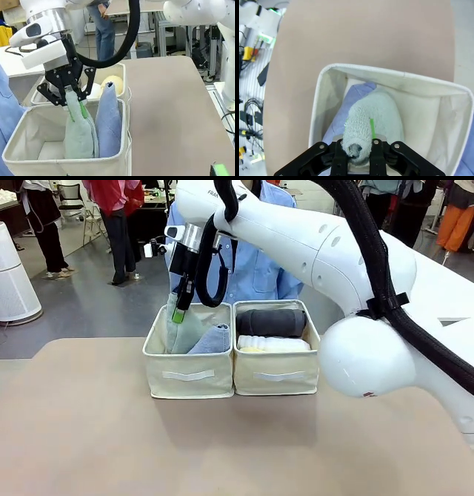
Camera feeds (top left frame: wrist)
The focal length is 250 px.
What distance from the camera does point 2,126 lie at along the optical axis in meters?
0.716

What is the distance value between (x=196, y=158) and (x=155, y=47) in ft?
9.321

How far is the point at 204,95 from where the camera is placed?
0.865m

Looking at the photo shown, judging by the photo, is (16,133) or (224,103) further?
(224,103)

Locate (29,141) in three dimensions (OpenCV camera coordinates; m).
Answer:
(-0.247, 0.147, 0.648)

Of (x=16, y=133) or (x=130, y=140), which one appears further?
(x=130, y=140)

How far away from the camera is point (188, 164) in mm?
601

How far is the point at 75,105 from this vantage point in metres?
0.496

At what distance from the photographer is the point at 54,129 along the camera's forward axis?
71.3 cm

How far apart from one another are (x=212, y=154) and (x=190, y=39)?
2.220 m

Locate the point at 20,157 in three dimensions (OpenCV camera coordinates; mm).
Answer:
(-250, 174, 582)

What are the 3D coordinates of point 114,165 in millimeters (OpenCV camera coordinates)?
(-5, 155, 481)

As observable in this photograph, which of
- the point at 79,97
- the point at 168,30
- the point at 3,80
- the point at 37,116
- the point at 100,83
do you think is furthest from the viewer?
the point at 168,30

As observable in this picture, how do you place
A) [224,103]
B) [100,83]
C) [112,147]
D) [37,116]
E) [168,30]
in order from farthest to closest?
[168,30] > [224,103] > [100,83] > [37,116] > [112,147]

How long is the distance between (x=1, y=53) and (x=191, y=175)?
158.4cm

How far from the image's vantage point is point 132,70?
1091mm

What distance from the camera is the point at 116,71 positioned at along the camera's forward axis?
86.2 cm

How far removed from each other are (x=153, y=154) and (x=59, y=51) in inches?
15.82

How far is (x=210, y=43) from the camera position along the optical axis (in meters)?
2.601

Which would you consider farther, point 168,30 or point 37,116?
point 168,30

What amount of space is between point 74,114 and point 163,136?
318 millimetres

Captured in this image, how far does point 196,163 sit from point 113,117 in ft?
0.820

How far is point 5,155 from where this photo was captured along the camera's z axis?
518 mm
